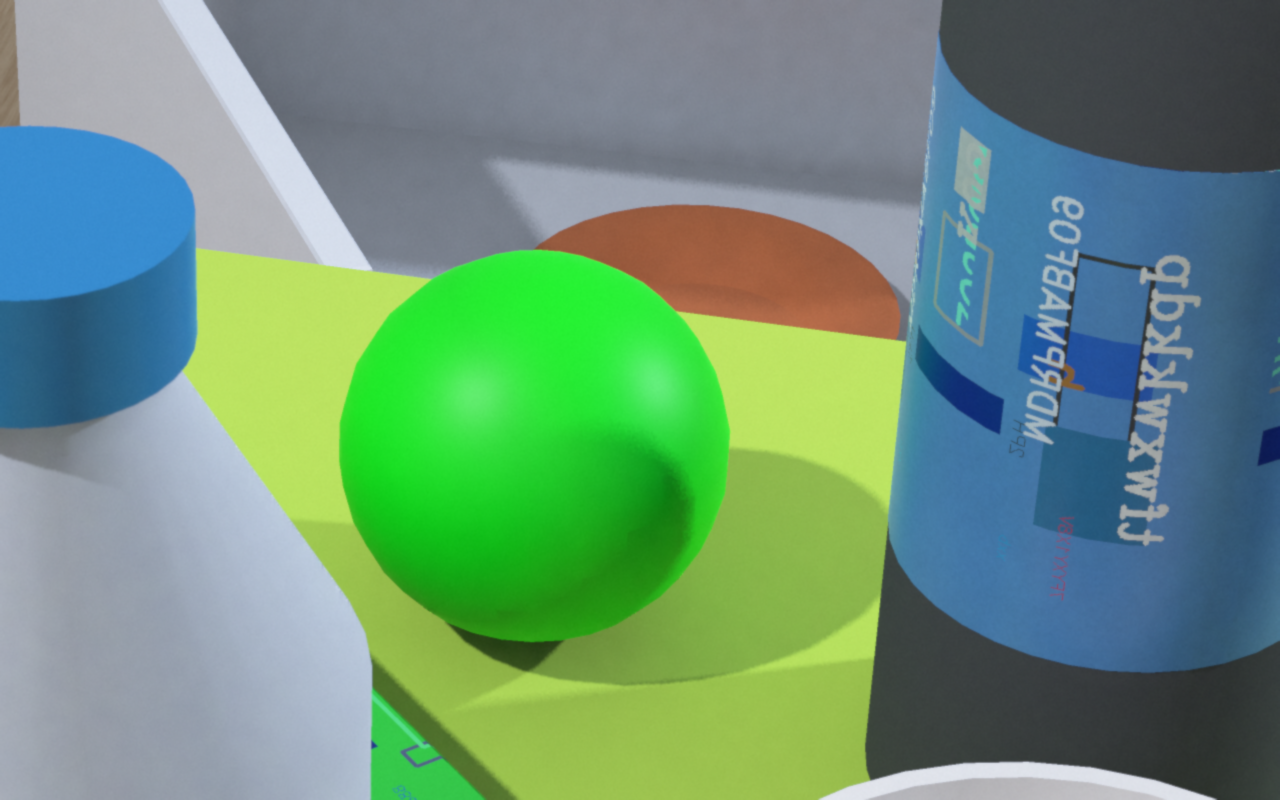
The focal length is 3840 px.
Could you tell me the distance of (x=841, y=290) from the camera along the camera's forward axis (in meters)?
1.67

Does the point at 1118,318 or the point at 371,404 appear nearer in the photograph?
the point at 1118,318

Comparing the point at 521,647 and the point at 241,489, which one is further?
the point at 521,647

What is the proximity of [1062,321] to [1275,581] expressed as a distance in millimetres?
52

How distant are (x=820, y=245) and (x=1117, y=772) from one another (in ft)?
3.90

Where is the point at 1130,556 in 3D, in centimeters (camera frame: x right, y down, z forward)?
(6.3, 2.0, 48.9)

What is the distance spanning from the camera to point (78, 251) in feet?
1.08

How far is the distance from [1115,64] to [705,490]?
0.12 metres

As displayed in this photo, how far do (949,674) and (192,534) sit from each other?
0.621 ft

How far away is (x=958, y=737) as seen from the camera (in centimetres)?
51.6

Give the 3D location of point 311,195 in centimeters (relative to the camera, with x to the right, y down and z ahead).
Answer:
(-9.8, -6.1, 114.4)

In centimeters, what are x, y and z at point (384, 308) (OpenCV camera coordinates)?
(-4.3, -1.5, 64.0)

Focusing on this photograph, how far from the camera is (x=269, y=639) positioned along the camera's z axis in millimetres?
349

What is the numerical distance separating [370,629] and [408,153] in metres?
1.23

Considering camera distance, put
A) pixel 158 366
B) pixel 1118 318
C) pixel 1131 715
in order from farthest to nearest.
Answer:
pixel 1131 715 > pixel 1118 318 > pixel 158 366

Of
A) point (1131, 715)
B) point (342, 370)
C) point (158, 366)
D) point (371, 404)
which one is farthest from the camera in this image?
point (342, 370)

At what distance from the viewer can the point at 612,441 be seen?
0.53m

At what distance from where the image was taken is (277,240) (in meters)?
1.15

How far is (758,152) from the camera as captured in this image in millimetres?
1782

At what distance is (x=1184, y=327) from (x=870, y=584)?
0.12 metres

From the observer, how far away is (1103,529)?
48.8 cm

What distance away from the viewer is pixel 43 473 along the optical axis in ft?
1.10

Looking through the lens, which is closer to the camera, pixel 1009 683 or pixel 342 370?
pixel 1009 683
